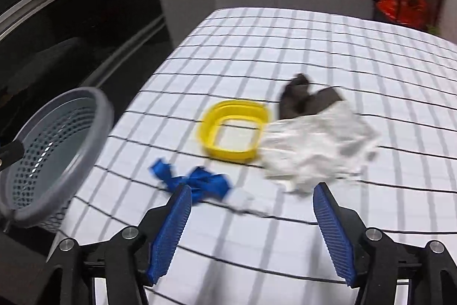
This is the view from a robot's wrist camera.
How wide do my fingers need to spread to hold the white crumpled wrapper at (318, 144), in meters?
That'd be about 0.060 meters.
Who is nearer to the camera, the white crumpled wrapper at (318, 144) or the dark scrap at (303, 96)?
The closer one is the white crumpled wrapper.
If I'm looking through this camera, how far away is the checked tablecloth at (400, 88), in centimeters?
Estimated at 28.7 centimeters.
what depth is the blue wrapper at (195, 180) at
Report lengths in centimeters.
It's roughly 20.5 centimeters from the lens.
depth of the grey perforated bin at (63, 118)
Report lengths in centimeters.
I'd estimate 35.2 centimeters.
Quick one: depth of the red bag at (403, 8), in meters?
Around 0.635 meters.
